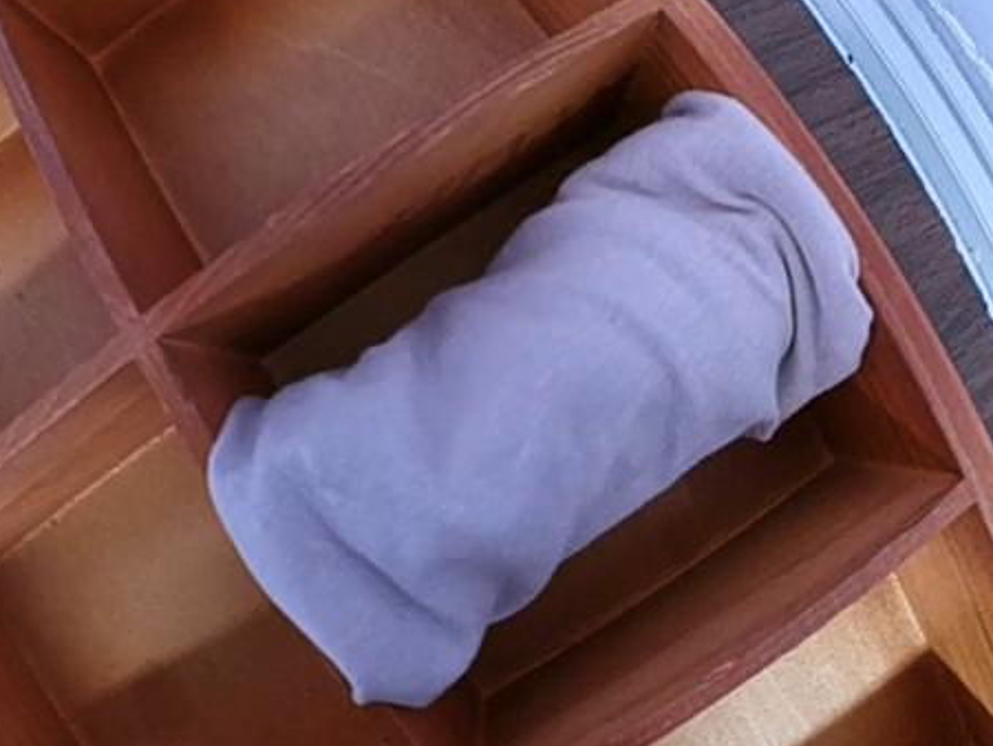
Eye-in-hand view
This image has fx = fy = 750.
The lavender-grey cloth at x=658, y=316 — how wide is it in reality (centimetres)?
3.8
